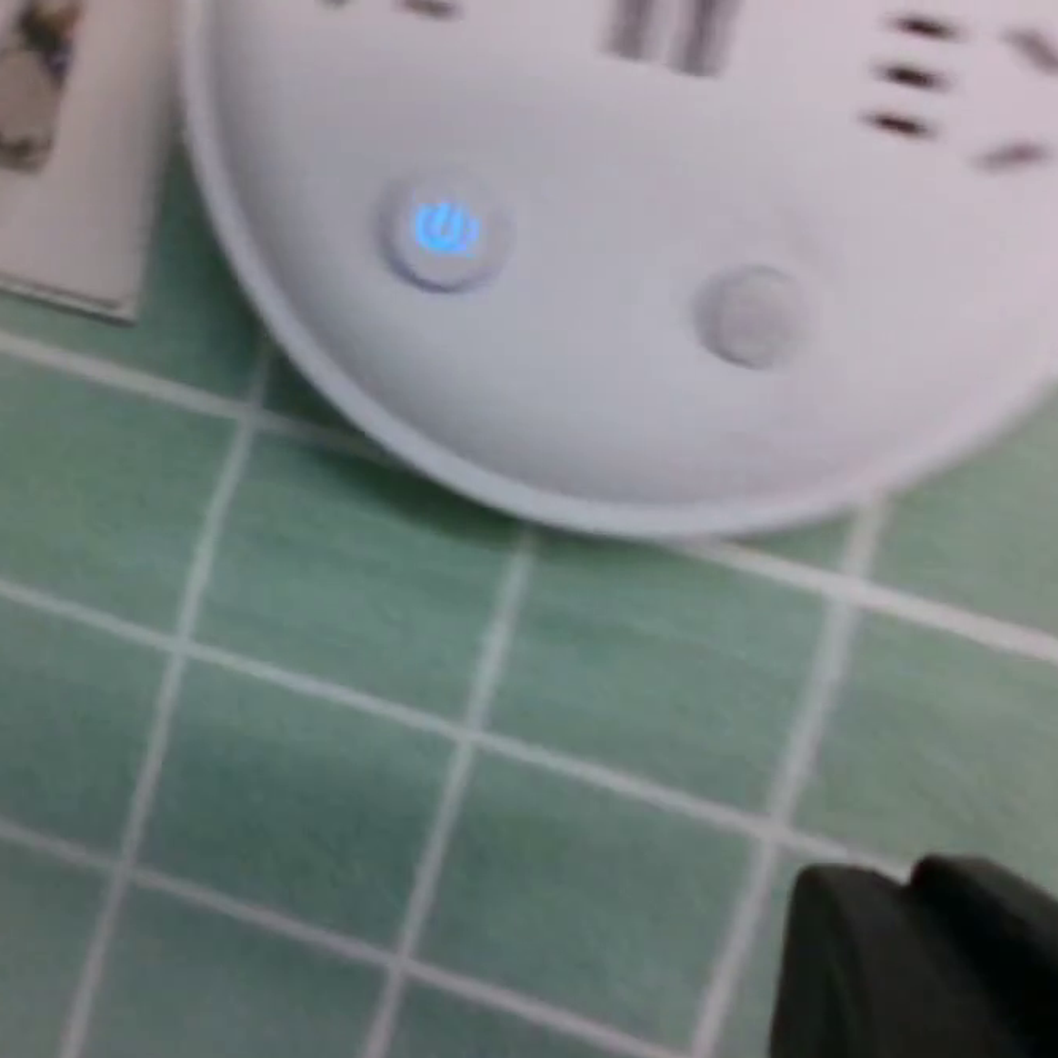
A gripper closing on the plain button near (754, 314) needs an opening of about 1.4 cm.
The distance of the lit button near (443, 233) from the plain button near (754, 314) is about 4.3 cm.
